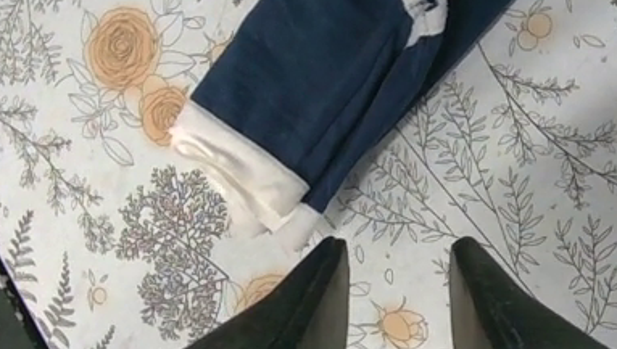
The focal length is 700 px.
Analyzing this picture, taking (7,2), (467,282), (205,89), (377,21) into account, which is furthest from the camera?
(7,2)

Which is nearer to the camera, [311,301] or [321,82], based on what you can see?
[311,301]

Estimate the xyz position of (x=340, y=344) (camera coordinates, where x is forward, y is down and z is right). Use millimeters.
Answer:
(131, 32, 6)

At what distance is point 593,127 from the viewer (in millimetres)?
256

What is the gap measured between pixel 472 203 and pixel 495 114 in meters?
0.037

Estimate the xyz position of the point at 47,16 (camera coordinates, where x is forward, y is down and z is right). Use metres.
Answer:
(0.359, -0.077, -0.126)

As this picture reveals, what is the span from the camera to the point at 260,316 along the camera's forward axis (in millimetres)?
103

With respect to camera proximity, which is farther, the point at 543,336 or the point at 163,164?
the point at 163,164

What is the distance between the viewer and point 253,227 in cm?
30.9

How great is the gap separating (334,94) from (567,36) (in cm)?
9.5

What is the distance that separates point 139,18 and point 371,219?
0.484 feet

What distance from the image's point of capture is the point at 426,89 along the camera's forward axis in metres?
0.275

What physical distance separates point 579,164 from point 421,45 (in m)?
0.076

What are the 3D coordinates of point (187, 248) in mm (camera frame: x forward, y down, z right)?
(323, 33, -53)

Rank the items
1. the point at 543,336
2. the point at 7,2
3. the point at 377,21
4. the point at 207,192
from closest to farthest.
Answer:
the point at 543,336 → the point at 377,21 → the point at 207,192 → the point at 7,2

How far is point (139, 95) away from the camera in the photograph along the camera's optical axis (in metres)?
0.336

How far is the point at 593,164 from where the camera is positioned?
0.256 metres

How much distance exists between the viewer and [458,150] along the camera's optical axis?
0.277 meters

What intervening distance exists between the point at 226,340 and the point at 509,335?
0.121 feet

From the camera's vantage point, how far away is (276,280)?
30.6 centimetres

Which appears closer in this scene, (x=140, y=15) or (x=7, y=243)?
(x=140, y=15)

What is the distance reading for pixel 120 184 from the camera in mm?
339

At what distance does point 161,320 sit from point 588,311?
0.187m
